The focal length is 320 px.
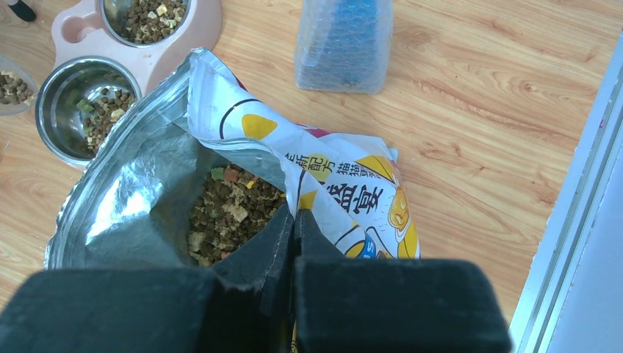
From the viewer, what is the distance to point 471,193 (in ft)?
1.332

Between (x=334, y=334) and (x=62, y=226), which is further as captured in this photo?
(x=62, y=226)

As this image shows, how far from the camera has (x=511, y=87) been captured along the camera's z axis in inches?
16.22

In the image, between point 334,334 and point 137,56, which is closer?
point 334,334

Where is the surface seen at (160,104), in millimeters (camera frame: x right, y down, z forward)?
(-86, -41, 182)

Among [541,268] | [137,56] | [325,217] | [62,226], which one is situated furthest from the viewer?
[541,268]

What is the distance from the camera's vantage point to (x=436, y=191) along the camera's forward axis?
1.339 ft

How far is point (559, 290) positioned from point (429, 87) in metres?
0.342

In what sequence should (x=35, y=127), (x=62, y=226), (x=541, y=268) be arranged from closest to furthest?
(x=62, y=226) < (x=541, y=268) < (x=35, y=127)

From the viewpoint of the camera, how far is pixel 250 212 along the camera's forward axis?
11.97 inches

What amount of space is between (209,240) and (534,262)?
0.399 metres

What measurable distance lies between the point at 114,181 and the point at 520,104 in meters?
0.464

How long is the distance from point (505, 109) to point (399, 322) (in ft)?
1.531

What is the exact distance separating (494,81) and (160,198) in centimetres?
42.3

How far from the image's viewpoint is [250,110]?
0.535 feet

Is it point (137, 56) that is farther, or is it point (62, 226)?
point (137, 56)

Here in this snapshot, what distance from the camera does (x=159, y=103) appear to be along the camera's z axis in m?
0.181

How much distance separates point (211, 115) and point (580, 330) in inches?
21.06

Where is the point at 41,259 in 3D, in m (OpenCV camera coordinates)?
(-0.362, 0.116, 0.424)

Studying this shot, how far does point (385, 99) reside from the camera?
0.418 m

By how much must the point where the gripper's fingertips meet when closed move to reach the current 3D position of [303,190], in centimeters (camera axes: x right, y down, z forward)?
(0.4, -1.1, -0.3)

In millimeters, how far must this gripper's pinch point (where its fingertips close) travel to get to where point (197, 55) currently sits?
98

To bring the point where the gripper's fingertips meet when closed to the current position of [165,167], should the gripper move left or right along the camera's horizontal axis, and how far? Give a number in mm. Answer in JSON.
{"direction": "left", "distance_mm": 93}

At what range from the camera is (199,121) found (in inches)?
6.24

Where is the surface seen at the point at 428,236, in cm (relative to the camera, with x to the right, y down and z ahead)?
(15.5, 7.9, 40.5)

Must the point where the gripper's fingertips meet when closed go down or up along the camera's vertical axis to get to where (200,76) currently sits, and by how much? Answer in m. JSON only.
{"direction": "up", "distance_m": 0.069}

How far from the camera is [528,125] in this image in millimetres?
408
